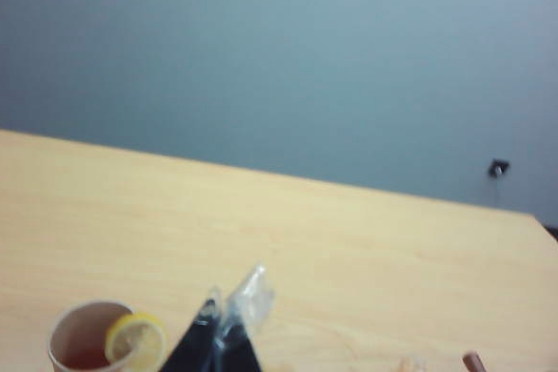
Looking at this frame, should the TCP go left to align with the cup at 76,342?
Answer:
yes
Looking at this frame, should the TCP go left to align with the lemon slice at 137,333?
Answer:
yes
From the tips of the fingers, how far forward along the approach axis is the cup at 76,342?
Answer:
193 millimeters
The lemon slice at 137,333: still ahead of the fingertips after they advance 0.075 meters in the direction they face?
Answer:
yes
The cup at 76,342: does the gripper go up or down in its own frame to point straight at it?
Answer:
down
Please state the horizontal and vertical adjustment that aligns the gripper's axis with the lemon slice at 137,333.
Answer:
left by 99 millimeters / down by 243 millimeters
